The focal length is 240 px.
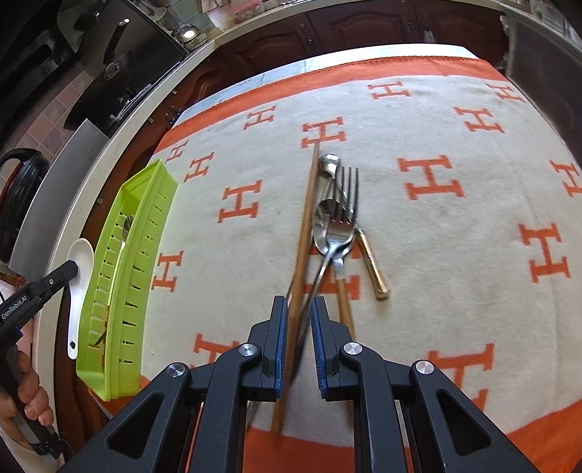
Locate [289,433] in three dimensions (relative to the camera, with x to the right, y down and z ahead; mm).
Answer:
(-2, 129, 114)

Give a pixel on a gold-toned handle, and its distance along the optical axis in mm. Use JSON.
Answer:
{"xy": [372, 266], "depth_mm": 145}

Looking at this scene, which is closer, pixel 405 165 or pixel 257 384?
pixel 257 384

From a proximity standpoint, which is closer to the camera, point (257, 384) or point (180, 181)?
point (257, 384)

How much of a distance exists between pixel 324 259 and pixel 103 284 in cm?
31.2

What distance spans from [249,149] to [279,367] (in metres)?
0.25

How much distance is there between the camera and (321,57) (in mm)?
362

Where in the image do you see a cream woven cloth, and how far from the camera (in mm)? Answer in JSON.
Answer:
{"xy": [421, 252], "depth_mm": 139}

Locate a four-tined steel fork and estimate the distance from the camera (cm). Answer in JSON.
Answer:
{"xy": [344, 214], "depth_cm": 16.8}

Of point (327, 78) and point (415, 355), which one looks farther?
point (327, 78)

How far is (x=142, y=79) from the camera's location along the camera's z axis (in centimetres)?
59.6

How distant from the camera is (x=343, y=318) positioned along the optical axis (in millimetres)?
137

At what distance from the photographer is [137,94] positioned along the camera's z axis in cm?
57.9

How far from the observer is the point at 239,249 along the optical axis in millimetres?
201

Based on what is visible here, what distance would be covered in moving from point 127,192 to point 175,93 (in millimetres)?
399

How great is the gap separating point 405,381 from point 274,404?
0.10 m

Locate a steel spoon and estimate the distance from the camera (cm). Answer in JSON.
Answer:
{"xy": [327, 167], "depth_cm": 19.9}

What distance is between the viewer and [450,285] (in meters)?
0.12

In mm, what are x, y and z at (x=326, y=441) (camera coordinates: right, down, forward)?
(22, 128, 103)

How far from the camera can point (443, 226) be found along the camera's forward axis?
0.14m

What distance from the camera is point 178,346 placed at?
0.592 ft

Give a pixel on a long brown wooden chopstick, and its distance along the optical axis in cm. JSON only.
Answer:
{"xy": [304, 230], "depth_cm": 17.8}
